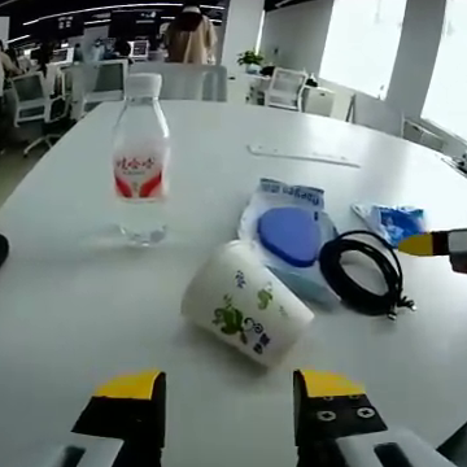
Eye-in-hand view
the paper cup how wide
80 millimeters
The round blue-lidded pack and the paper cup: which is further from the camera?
the round blue-lidded pack
